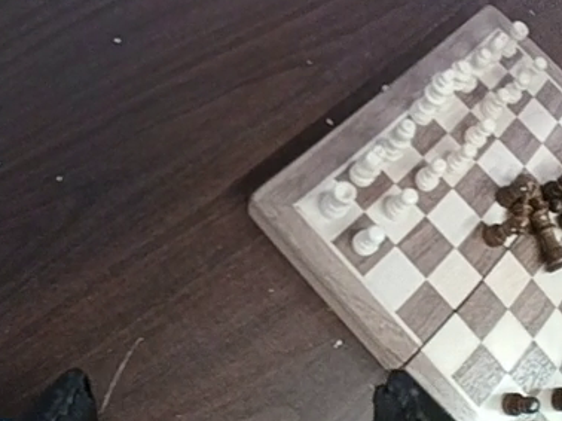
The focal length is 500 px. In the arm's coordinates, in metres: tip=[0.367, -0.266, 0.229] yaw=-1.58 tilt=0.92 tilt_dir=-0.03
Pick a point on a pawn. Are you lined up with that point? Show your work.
Pawn: pixel (367, 241)
Going straight down, the gripper lands at: (225, 391)
Error right in the image ≈ 0.082 m
Error up in the image ≈ 0.086 m
Image right, in the arm's axes = (cos(yaw), sin(yaw)) = (cos(-1.58), sin(-1.58)) = (-0.009, -1.000)
Image up, in the arm's axes = (-sin(yaw), cos(yaw)) = (1.000, -0.009)
Move = error right · image right + error up · image up = 0.082 · (-0.009, -1.000) + 0.086 · (1.000, -0.009) = (0.085, -0.083) m
Goal = tip + move = (0.367, -0.266) + (0.085, -0.083) = (0.452, -0.349) m
Distance to move = √(0.085² + (-0.083)²) = 0.119 m
Lined up (within 0.02 m)? 0.119 ≥ 0.02, so no
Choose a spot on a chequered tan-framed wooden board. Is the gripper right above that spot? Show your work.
Chequered tan-framed wooden board: pixel (452, 310)
Going straight down, the gripper lands at: (225, 391)
Error right in the image ≈ 0.143 m
Error up in the image ≈ 0.043 m
Image right, in the arm's axes = (cos(yaw), sin(yaw)) = (cos(-1.58), sin(-1.58)) = (-0.009, -1.000)
Image up, in the arm's axes = (-sin(yaw), cos(yaw)) = (1.000, -0.009)
Move = error right · image right + error up · image up = 0.143 · (-0.009, -1.000) + 0.043 · (1.000, -0.009) = (0.042, -0.143) m
Goal = tip + move = (0.367, -0.266) + (0.042, -0.143) = (0.409, -0.409) m
Distance to move = √(0.042² + (-0.143)²) = 0.149 m
Lined up (within 0.02 m)? 0.149 ≥ 0.02, so no
